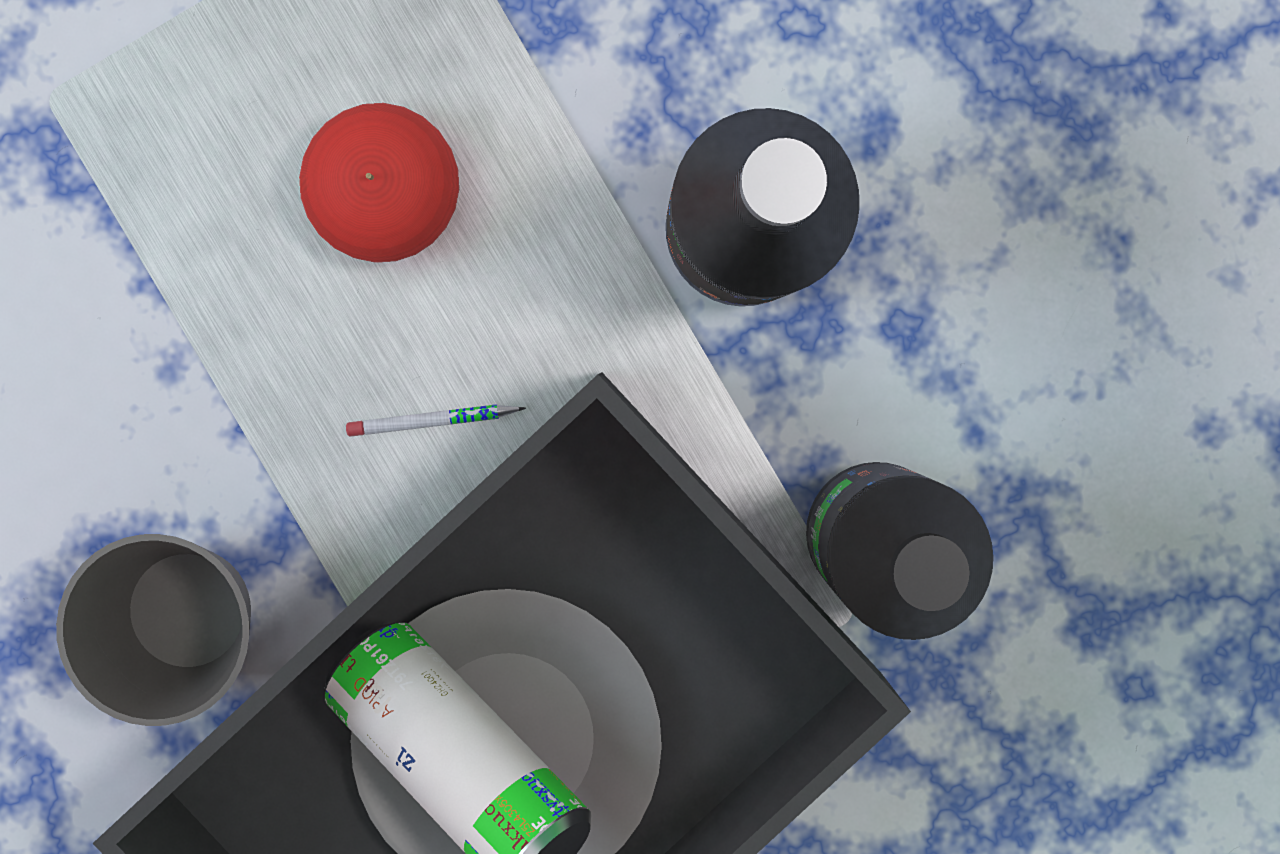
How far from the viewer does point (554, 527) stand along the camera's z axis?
109.8cm

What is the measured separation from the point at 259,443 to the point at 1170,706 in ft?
1.517

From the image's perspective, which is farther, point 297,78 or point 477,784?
point 297,78

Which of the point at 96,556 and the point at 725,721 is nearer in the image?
the point at 96,556

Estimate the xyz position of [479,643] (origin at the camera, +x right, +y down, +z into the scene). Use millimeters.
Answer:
(-77, 104, 1091)

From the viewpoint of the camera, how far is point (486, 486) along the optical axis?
0.980 metres

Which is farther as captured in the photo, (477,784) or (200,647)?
(200,647)

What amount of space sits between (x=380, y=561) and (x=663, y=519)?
139 mm

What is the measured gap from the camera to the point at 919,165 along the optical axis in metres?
1.098

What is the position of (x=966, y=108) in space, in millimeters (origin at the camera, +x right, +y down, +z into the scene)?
(158, -154, 1097)

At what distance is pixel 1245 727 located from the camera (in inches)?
43.58

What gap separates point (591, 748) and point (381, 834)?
10.8 cm

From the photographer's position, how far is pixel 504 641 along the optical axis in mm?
1092

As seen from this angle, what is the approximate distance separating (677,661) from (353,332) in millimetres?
224

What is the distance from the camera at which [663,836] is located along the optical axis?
1103mm

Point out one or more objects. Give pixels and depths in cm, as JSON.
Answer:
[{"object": "pen", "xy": [429, 419], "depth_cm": 109.2}, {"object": "cup", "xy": [154, 629], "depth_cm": 110.0}]

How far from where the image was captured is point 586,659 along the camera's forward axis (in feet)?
3.571

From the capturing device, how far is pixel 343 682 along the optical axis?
103.3 centimetres
